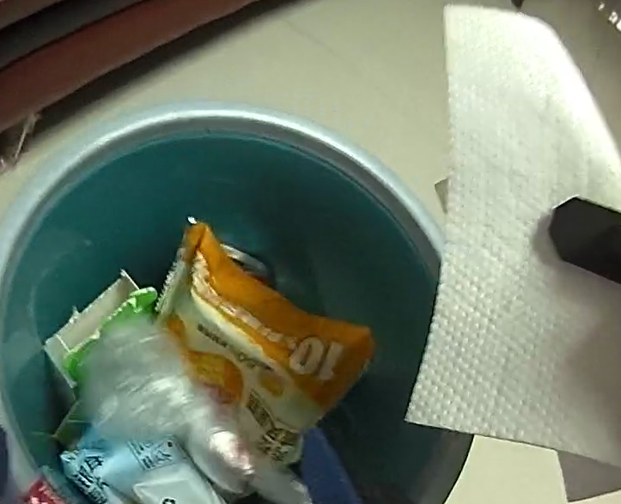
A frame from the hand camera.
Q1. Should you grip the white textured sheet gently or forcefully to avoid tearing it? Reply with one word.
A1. Gently

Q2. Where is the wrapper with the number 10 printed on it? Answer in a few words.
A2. Inside the teal bin

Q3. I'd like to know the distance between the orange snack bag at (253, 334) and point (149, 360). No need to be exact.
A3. 56 mm

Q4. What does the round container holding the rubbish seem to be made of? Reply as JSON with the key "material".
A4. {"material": "plastic"}

